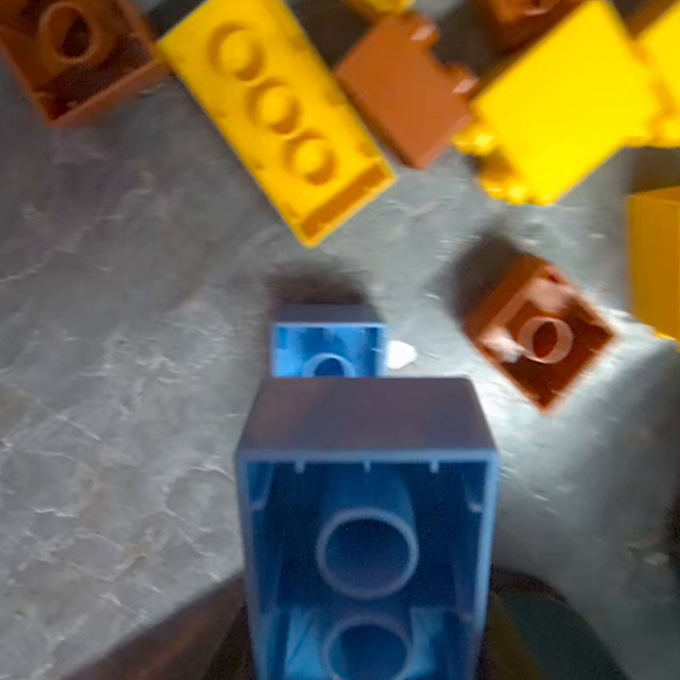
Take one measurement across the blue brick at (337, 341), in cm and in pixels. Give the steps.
True size ≈ 3.2 cm
Edges: (272, 341), (386, 341)
Size in the image = 386 - 272 = 114 px
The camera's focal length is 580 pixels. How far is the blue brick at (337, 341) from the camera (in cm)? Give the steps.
Distance from the camera = focal length * true size / size in the image = 580 * 3.2 / 114 = 16.3 cm
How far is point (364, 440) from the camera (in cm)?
7.1
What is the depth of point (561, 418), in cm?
20.2
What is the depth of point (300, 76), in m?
0.161
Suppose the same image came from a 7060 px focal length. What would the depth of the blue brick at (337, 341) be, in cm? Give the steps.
Distance from the camera = focal length * true size / size in the image = 7060 * 3.2 / 114 = 198.2 cm
